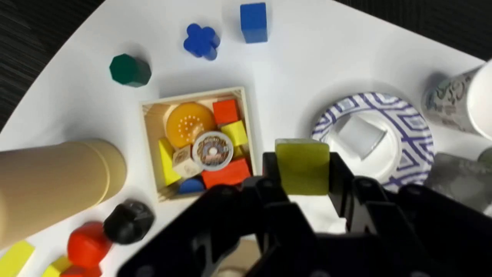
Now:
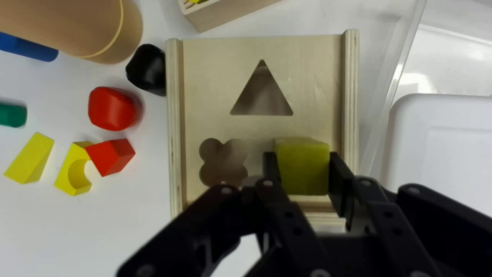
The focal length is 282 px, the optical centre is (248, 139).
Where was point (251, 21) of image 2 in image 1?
hidden
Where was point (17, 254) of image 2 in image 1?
out of view
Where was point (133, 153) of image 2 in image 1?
[100, 274]
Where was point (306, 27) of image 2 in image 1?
hidden
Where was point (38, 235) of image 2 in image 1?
out of view
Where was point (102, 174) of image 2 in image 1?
out of view
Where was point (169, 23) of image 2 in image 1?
[149, 177]
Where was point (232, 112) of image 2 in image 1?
out of view
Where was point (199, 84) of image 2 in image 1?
out of view
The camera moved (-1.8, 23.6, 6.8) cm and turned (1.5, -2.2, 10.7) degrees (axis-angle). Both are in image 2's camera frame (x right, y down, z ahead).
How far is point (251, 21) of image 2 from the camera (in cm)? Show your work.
In image 1: hidden, so can't triangulate
Depth: about 34.2 cm
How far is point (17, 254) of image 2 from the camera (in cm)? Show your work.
In image 1: out of view, so can't triangulate
Depth: about 39.6 cm
